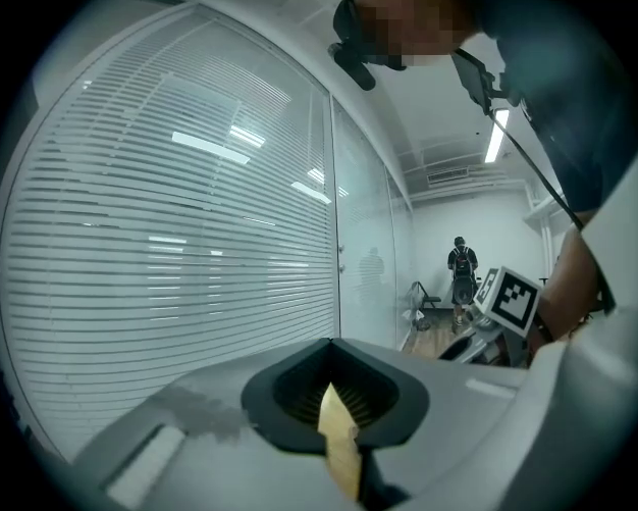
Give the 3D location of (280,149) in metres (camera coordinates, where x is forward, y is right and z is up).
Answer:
(0.562, -0.161, 0.443)

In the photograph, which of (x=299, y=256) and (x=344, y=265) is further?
(x=344, y=265)

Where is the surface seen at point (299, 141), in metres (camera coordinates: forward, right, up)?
(0.645, -0.099, 0.554)

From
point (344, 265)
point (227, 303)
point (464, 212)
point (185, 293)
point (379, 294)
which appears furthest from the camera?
point (464, 212)

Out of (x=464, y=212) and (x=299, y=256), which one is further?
(x=464, y=212)

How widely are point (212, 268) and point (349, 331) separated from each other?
75.2 centimetres

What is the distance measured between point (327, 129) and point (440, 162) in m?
3.368

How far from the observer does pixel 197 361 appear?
0.296 metres

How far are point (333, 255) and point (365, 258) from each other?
36.5 centimetres

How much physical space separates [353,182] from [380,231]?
0.538m

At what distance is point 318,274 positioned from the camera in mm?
678

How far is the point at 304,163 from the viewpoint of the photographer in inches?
26.09

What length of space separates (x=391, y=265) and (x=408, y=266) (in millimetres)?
900

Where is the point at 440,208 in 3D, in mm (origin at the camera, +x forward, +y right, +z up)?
(3006, 2896, 1134)

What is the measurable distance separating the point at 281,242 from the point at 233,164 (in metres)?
0.307

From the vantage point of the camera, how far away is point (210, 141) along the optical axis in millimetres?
350

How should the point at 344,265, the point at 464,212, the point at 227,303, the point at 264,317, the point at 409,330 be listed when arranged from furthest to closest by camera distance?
the point at 464,212
the point at 409,330
the point at 344,265
the point at 264,317
the point at 227,303

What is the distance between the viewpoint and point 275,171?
0.538 m

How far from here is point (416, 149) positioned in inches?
99.33

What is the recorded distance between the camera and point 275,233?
0.529 metres

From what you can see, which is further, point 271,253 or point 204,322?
point 271,253

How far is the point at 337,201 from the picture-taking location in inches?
33.14

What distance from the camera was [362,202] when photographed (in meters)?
1.102
